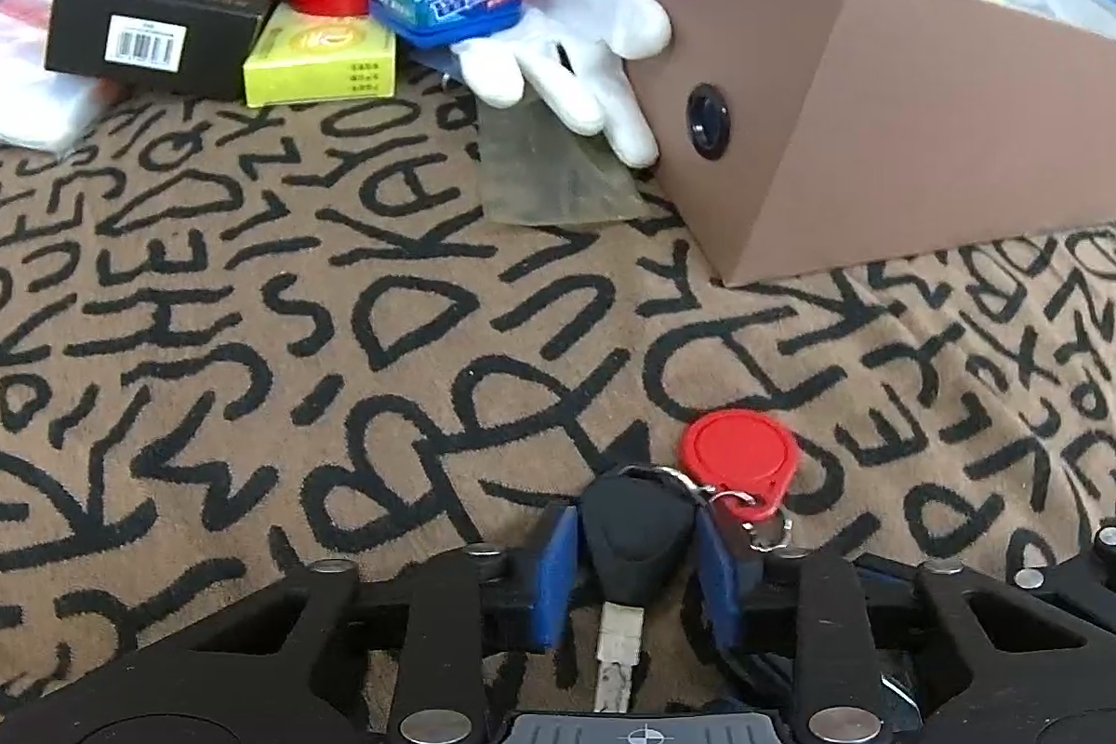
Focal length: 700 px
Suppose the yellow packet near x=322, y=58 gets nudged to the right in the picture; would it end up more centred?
yes

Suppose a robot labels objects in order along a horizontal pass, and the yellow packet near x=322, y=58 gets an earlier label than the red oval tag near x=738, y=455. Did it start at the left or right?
left

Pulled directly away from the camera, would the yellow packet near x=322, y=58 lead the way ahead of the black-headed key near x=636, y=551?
yes

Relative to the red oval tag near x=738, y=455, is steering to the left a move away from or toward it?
away from

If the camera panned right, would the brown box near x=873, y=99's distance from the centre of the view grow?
no

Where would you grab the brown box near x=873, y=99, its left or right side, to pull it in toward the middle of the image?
left

